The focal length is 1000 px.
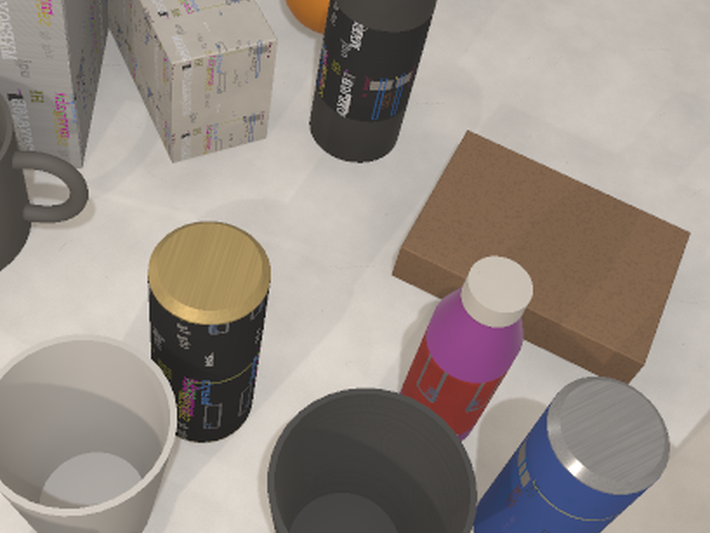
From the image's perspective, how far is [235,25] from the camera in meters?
0.574

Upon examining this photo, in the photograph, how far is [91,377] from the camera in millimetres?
459

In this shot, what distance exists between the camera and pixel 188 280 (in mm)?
423

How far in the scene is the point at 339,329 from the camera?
1.891 ft

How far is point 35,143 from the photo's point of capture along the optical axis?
590mm

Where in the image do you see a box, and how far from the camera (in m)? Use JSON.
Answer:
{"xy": [188, 32], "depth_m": 0.565}

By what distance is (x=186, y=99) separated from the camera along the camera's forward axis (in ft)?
1.903

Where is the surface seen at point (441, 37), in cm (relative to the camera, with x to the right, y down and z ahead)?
(6.2, -16.6, 72.2)

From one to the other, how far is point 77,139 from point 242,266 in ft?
0.683

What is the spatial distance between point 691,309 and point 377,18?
0.877 ft

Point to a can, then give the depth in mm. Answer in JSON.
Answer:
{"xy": [209, 323], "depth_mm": 418}

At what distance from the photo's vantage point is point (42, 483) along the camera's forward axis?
49.4cm

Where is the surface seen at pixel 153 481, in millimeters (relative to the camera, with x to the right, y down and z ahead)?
(-84, 90, 416)

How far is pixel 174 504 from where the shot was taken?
50.6cm

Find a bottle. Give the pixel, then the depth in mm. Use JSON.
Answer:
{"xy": [471, 344], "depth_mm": 461}
